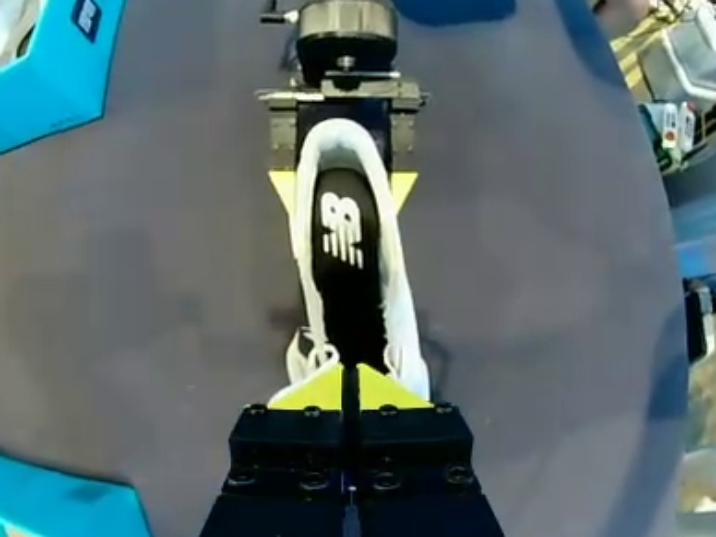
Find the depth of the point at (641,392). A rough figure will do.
0.34 m or so.
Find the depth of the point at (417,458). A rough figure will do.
0.08 m or so.
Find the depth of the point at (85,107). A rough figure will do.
0.32 m or so.
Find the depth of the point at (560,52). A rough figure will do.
0.37 m or so.
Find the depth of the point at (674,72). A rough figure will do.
1.01 m or so.
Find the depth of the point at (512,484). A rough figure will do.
0.33 m or so.
